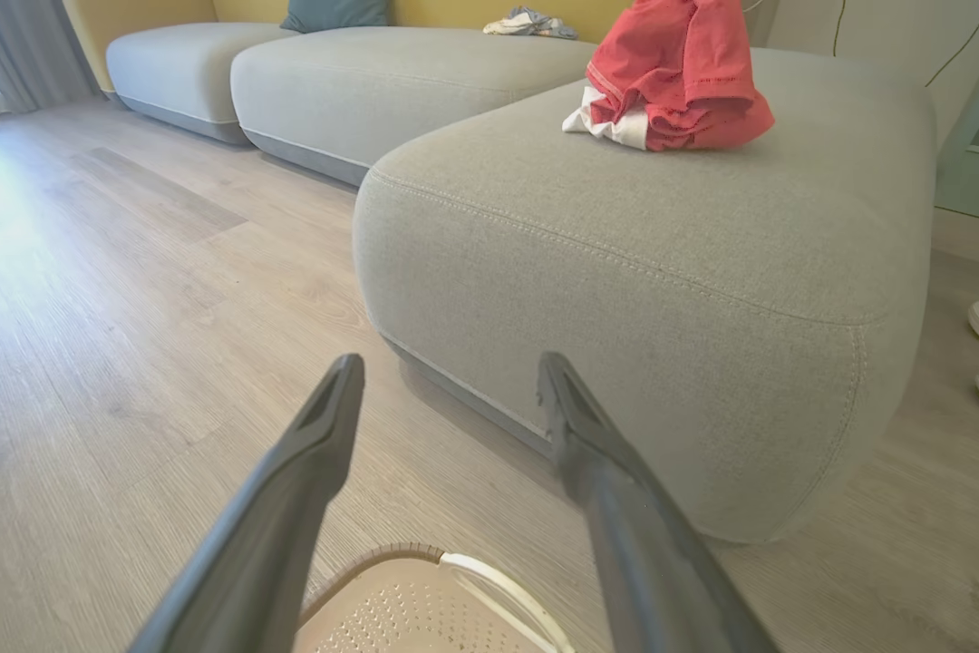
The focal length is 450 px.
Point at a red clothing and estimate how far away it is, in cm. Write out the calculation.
Location: (670, 64)
Endpoints: (587, 77), (751, 71)
Size in the image = √((751 − 587)² + (77 − 71)²) = 164 px
True size ≈ 14.3 cm
Distance = focal length × true size ÷ size in the image = 450 × 14.3 ÷ 164 = 39.2 cm
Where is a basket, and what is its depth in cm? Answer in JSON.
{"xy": [416, 599], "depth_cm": 38.8}
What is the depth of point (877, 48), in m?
1.148
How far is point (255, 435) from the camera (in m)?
0.639
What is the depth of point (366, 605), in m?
0.363
